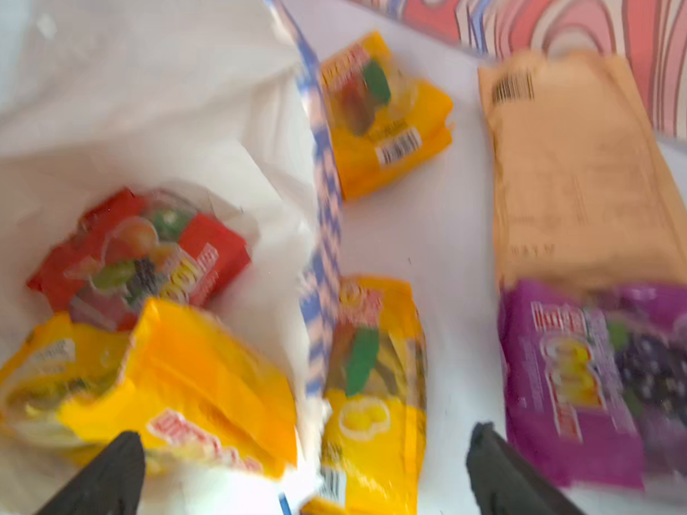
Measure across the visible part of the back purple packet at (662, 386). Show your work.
True size: about 13.5 cm
Edges: (660, 498), (664, 285)
Apparent size = sqrt((664 - 660)^2 + (498 - 285)^2) = 213 px
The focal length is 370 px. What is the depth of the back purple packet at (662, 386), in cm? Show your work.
Distance from the camera = focal length * true size / apparent size = 370 * 13.5 / 213 = 23.5 cm
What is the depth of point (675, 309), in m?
0.259
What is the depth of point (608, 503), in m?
0.269
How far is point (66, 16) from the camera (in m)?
0.131
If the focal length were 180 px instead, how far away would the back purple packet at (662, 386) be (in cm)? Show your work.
Distance from the camera = focal length * true size / apparent size = 180 * 13.5 / 213 = 11.4 cm
